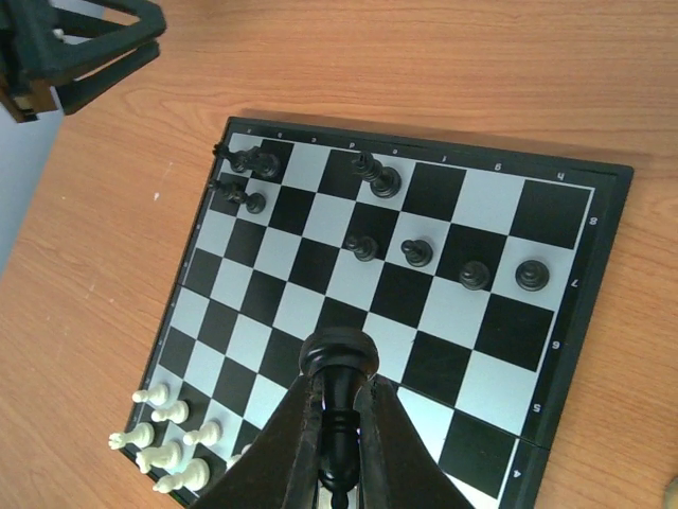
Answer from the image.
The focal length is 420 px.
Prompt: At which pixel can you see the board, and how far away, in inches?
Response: 498,318, 8.4 in

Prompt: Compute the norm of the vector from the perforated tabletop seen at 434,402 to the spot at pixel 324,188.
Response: not in view

